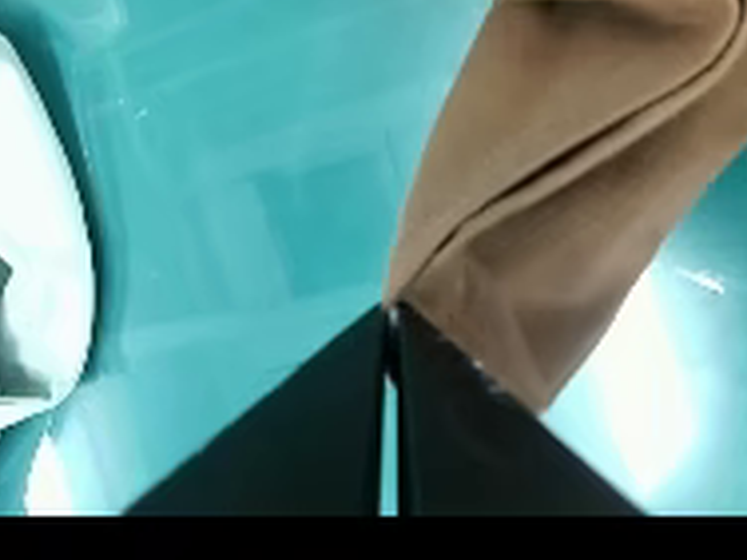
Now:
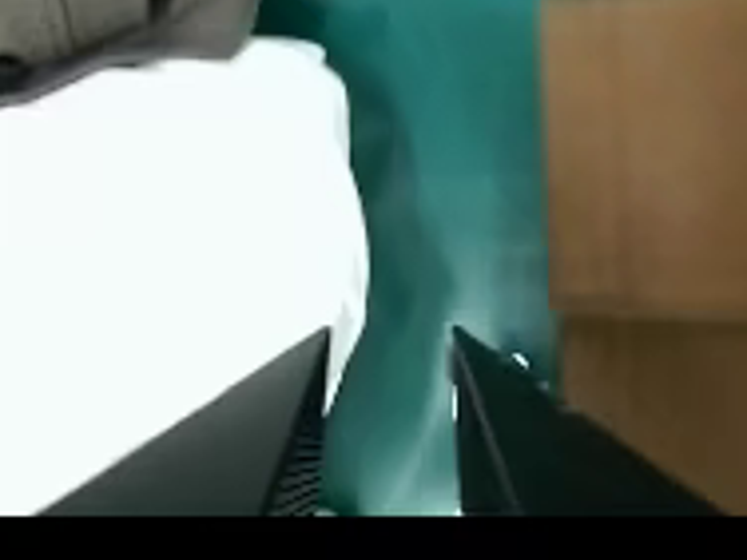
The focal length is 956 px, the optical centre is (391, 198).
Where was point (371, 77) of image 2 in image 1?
out of view
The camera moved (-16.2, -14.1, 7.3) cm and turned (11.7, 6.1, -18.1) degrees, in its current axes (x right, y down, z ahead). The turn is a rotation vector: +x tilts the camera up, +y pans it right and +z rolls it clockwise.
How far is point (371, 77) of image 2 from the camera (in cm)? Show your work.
Match in image 1: out of view, so can't triangulate
Depth by eye ≈ 33.5 cm
